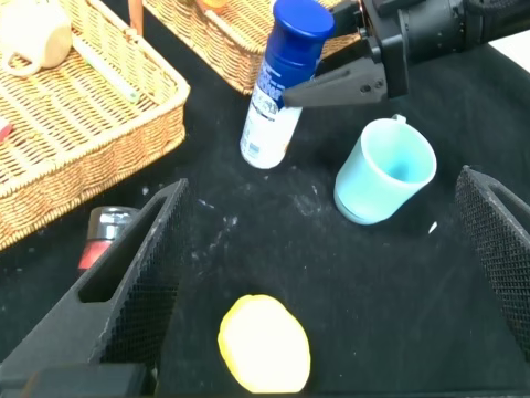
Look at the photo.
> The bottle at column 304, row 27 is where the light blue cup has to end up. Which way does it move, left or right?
left
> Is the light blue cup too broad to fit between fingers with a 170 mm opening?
Nope.
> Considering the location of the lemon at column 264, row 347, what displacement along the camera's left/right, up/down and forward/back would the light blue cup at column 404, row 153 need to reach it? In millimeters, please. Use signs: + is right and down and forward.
(-134, +152, -111)
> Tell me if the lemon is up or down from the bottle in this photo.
down
